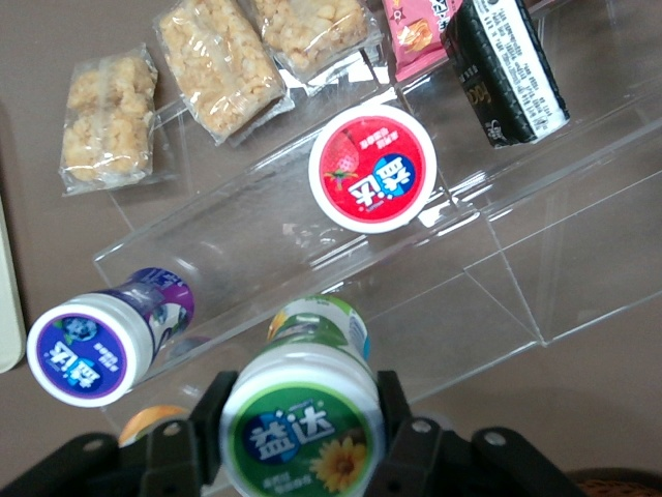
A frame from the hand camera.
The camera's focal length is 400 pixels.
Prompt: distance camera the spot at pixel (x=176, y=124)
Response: 33.4 cm

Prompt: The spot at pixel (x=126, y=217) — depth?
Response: 35.4 cm

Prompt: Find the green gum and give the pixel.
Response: (x=300, y=435)

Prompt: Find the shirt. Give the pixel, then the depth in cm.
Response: I'd need a view that shows the shirt, and this one doesn't.

